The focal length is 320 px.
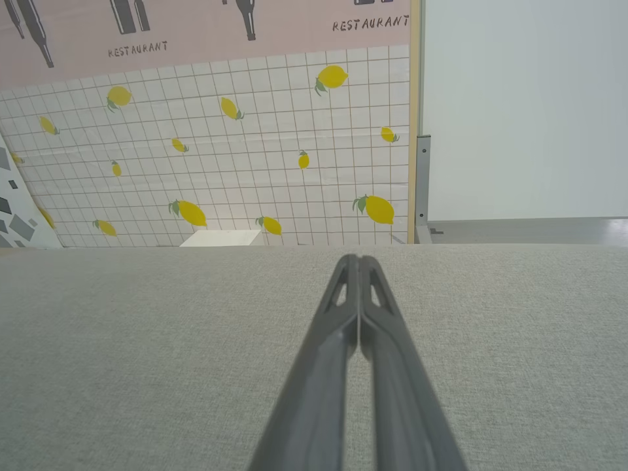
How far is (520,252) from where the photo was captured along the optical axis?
37.1 centimetres

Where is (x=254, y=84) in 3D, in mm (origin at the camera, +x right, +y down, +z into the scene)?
(-144, -374, 817)

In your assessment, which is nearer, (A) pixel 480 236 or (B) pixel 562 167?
(B) pixel 562 167

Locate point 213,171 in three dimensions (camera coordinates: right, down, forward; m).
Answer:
(-0.282, -0.182, 0.957)

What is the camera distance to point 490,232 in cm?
102.5

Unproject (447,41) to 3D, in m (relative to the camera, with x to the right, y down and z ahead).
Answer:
(0.349, -0.507, 0.804)

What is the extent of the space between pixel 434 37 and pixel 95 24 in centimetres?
85.4

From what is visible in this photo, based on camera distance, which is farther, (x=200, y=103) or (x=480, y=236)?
(x=480, y=236)

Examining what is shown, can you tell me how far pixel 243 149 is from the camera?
0.905 m

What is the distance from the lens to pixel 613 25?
2.303 ft

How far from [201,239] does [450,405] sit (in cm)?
91.7

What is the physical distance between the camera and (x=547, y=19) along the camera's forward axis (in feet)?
2.400

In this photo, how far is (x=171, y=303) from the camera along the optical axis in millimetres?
359

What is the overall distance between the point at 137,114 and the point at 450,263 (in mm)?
921

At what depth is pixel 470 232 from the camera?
1.040 meters

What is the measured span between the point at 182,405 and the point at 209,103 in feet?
2.607

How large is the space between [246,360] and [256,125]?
71.6 centimetres

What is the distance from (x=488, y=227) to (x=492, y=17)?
1.974 feet

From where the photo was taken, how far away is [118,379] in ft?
0.901

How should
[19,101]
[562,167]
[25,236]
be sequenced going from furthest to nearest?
1. [25,236]
2. [19,101]
3. [562,167]

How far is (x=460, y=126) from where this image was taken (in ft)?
2.933

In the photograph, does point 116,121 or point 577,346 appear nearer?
point 577,346

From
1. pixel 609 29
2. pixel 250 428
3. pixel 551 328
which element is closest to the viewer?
pixel 250 428
